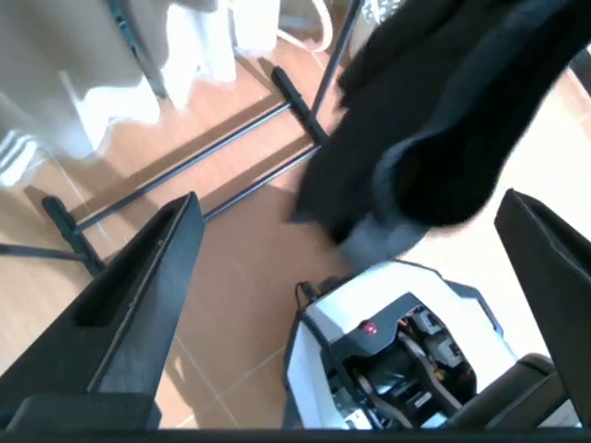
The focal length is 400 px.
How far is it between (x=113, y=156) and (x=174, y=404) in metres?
0.723

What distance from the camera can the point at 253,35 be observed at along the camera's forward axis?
117.9 centimetres

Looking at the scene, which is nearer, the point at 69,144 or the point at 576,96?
the point at 69,144

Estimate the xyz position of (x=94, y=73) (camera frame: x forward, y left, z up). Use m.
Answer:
(0.927, 0.448, 0.332)

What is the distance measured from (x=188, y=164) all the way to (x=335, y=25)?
2.181 ft

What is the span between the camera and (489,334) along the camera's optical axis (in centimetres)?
99.9

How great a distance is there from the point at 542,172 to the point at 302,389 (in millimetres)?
1099

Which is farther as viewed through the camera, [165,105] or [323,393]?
[165,105]

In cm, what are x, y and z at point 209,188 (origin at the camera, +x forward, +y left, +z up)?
(121.8, 25.1, 9.8)

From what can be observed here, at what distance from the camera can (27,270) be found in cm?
114.7

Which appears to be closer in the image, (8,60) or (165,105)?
(8,60)

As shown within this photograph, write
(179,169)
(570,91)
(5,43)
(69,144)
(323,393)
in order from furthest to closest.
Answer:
(570,91), (179,169), (69,144), (323,393), (5,43)

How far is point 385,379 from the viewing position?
992 mm

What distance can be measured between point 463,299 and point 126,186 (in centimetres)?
98.6

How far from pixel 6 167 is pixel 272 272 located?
740mm

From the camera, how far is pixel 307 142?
126.6 cm

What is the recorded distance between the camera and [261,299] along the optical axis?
3.927 feet

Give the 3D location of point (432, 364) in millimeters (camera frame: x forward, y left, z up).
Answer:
(1054, -369, -385)

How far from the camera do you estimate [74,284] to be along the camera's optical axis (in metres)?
1.150

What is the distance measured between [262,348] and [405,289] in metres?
0.463

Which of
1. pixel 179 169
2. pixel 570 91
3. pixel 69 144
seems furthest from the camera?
pixel 570 91

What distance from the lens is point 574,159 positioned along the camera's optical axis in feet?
4.512

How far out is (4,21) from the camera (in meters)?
0.682
